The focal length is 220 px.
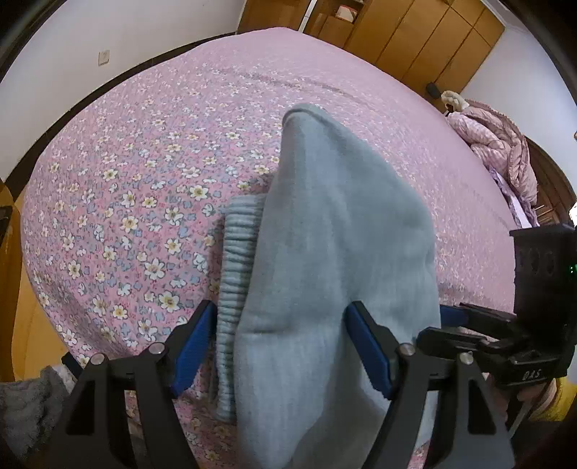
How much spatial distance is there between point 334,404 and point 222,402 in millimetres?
52

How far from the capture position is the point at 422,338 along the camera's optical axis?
109 mm

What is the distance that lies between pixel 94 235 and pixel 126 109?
13.5cm

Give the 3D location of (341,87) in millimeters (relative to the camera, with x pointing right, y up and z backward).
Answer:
(116, 297, -324)

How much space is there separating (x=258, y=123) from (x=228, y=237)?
130 millimetres

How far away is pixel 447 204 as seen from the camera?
244 mm

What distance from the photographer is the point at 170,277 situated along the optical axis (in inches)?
4.07

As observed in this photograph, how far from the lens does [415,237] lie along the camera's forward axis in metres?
0.12

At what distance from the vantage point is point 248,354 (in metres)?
0.08

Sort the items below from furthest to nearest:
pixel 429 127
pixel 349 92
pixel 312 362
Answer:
pixel 429 127 > pixel 349 92 > pixel 312 362

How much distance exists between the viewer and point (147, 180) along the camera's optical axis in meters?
0.12

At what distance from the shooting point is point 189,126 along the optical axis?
151 mm

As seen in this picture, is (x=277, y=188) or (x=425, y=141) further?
(x=425, y=141)

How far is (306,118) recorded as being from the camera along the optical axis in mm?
94

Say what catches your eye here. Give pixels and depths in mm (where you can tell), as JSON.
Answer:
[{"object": "bed", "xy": [152, 152], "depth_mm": 129}, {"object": "pink quilt", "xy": [501, 144]}]

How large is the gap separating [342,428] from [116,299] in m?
0.13

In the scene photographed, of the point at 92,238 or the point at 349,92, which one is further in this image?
the point at 349,92

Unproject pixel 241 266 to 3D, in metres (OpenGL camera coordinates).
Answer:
(-0.018, -0.009, -0.100)
